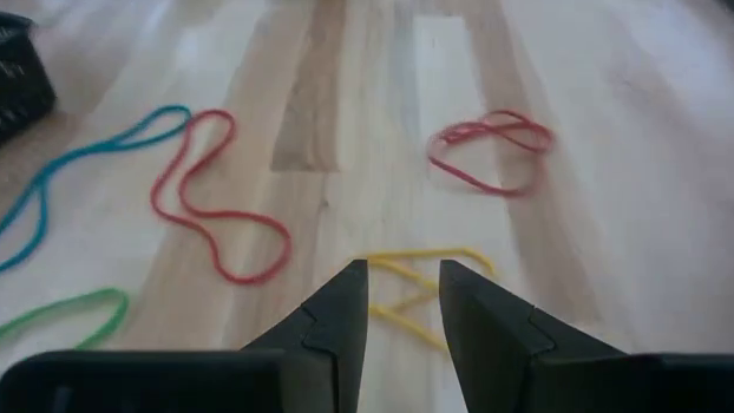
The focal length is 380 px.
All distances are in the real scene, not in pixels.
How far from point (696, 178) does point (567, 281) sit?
0.116 metres

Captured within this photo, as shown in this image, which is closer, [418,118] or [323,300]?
[323,300]

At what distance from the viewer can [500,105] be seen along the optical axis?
10.11 inches

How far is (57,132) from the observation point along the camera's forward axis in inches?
9.37

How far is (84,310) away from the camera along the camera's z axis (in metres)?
0.170

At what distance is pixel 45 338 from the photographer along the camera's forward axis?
6.39 inches

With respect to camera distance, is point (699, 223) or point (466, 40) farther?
point (466, 40)

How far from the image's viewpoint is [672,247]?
7.50 inches

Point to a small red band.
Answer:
(491, 144)

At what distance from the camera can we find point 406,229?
197 millimetres

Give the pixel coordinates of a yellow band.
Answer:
(424, 253)

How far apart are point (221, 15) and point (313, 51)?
0.100 metres

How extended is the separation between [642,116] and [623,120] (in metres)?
0.016

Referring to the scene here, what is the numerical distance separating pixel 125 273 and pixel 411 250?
0.137 meters

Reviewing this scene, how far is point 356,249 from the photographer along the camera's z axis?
0.189m

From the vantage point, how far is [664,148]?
23.3 cm

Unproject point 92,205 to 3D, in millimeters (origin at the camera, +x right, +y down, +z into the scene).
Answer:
(-147, 0, 204)

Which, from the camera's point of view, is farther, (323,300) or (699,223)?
(699,223)

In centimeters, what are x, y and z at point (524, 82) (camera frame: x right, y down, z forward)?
(11.3, -9.0, 27.4)
